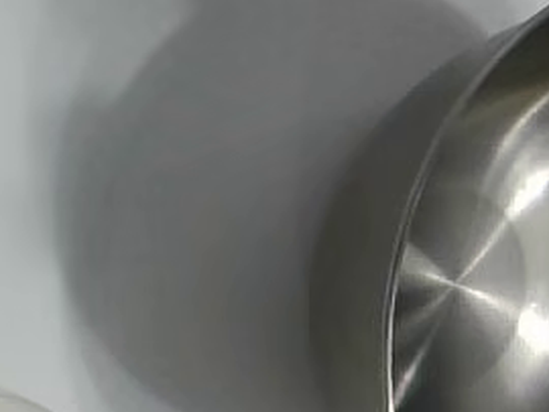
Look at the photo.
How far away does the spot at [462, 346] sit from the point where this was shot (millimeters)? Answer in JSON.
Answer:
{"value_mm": 390}
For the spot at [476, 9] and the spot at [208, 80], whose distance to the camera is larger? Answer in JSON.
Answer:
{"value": "spot at [476, 9]"}
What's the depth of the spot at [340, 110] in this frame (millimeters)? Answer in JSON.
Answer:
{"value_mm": 383}
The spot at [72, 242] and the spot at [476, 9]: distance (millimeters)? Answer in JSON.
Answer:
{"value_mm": 182}
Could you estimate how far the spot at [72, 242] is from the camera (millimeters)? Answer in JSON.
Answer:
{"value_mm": 334}
